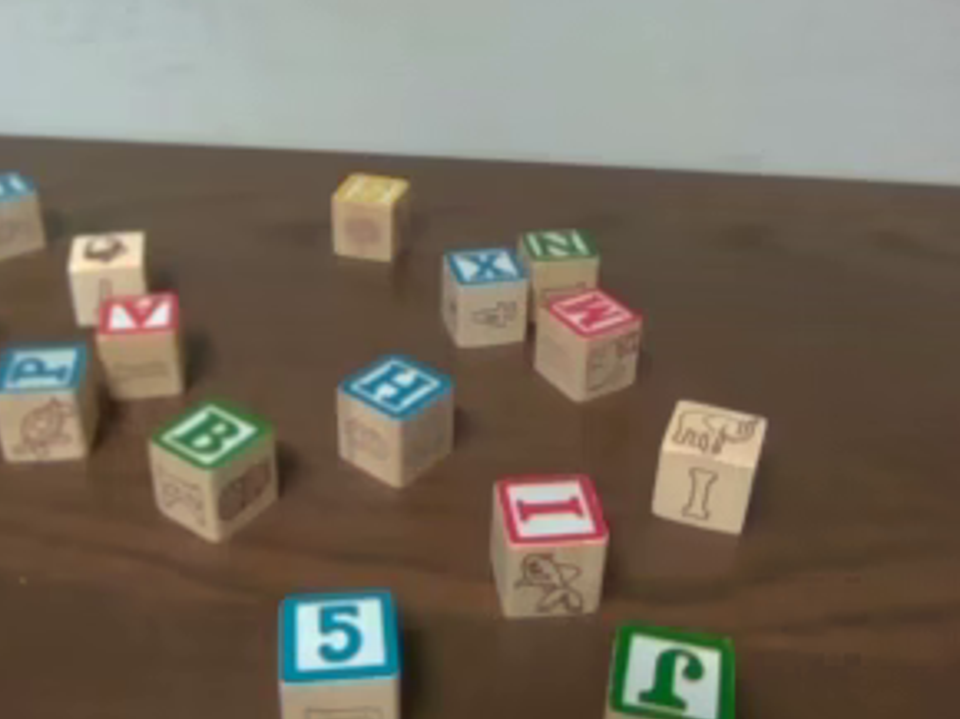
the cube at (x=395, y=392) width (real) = 3.9 centimeters
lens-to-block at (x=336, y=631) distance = 27.6 centimeters
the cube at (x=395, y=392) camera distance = 36.9 centimeters
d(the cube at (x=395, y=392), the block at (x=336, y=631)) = 10.9 centimeters
